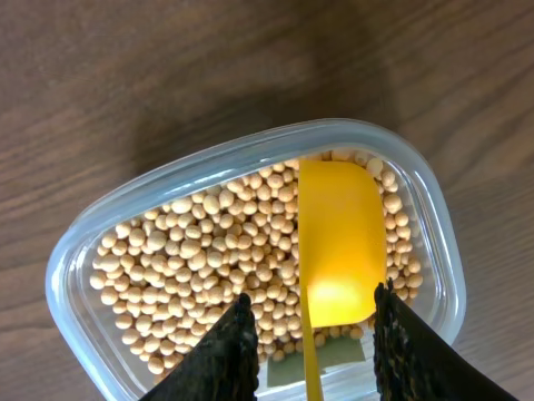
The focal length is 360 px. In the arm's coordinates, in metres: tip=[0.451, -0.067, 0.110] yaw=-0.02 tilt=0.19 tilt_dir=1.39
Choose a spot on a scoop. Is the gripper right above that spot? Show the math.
Scoop: pixel (334, 198)
Spot straight below the gripper: (300, 241)
Error right in the image ≈ 0.011 m
Error up in the image ≈ 0.025 m
Image right, in the arm's axes = (cos(yaw), sin(yaw)) = (cos(-0.02), sin(-0.02)) = (1.000, -0.020)
Image up, in the arm's axes = (-sin(yaw), cos(yaw)) = (0.020, 1.000)
Move = error right × image right + error up × image up = 0.011 × (1.000, -0.020) + 0.025 × (0.020, 1.000) = (0.011, 0.025) m
Goal = tip + move = (0.451, -0.067) + (0.011, 0.025) = (0.462, -0.042) m
Length of the move = √(0.011² + 0.025²) = 0.027 m
Lined up (within 0.02 m)? 0.027 ≥ 0.02, so no
